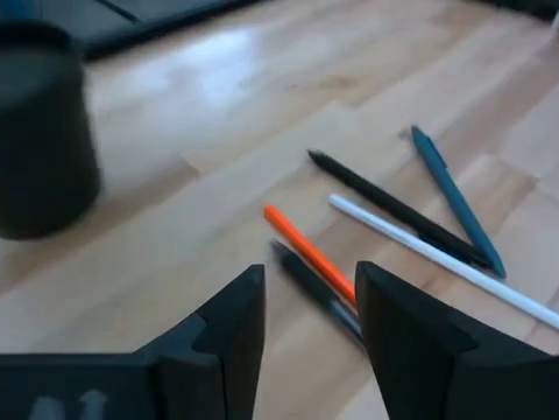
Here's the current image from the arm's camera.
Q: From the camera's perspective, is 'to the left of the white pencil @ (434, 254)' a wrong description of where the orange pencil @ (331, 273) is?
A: no
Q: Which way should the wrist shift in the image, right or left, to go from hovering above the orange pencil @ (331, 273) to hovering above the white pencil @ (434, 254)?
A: right
